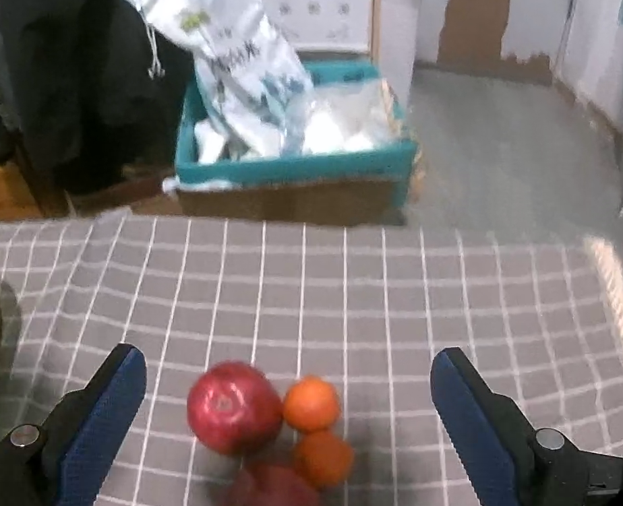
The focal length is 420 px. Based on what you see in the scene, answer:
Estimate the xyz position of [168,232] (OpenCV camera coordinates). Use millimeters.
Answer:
(-152, -21, 427)

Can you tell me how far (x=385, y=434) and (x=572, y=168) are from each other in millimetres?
1251

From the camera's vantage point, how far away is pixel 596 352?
33.4cm

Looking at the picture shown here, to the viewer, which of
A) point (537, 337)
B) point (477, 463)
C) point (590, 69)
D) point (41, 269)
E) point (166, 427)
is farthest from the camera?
point (590, 69)

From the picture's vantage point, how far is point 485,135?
1.262 m

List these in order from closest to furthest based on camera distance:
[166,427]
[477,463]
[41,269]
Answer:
[477,463] < [166,427] < [41,269]

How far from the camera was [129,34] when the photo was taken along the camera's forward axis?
55.8 centimetres

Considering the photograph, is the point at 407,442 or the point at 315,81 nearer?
the point at 407,442

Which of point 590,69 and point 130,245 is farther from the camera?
point 590,69

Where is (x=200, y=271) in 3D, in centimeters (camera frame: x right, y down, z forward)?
(-11.1, 1.9, 40.9)

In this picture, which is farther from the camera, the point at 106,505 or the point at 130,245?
the point at 130,245

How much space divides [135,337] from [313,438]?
0.190m

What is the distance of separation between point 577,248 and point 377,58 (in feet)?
1.795

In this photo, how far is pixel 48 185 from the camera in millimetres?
886

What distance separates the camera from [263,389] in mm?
288

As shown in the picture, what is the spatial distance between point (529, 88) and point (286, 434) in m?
1.782

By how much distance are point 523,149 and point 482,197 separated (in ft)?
1.162

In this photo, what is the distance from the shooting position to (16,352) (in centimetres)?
33.3

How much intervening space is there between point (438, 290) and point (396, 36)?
0.919m

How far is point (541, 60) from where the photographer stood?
151.2 cm

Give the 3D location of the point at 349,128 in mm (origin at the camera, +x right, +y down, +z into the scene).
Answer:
(58, -187, 606)

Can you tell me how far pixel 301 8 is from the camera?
0.678m

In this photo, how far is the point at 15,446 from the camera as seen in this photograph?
60mm
